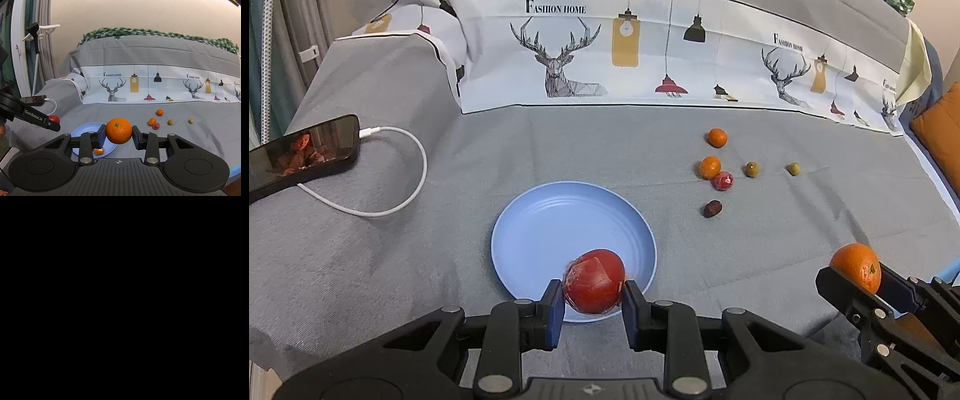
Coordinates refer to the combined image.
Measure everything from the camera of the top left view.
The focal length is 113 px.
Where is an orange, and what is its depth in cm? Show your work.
Position in the image: (119, 131)
Endpoints: (105, 132), (132, 129)
Span in pixels = √((132 - 105)² + (132 - 129)²) = 27 px
True span ≈ 3.0 cm
Depth = focal length · true span / span in pixels = 113 · 3.0 / 27 = 12.6 cm
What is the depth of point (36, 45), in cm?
62.0
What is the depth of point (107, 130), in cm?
12.3
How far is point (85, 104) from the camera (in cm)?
70.8
